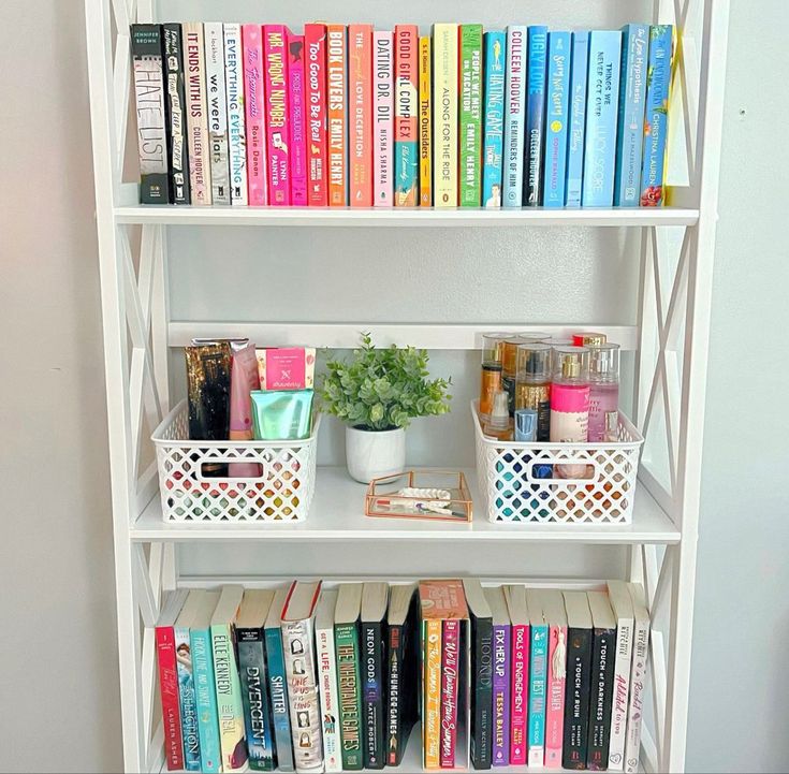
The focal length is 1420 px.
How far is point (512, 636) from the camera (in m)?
1.743
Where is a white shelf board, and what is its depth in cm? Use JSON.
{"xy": [403, 217], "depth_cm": 158.0}
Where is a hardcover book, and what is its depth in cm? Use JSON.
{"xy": [349, 673], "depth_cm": 174.5}
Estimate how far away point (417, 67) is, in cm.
163.1
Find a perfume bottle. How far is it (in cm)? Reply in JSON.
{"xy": [570, 403], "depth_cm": 164.9}
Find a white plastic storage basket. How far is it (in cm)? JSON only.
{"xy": [557, 493], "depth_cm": 165.0}
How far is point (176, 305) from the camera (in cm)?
185.8
